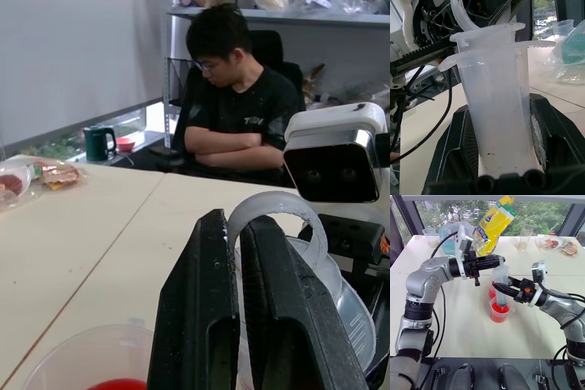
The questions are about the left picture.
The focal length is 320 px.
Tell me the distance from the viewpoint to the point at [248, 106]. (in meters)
1.156
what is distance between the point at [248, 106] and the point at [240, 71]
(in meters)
0.126
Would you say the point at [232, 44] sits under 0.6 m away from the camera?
Nope.
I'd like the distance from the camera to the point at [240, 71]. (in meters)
1.117
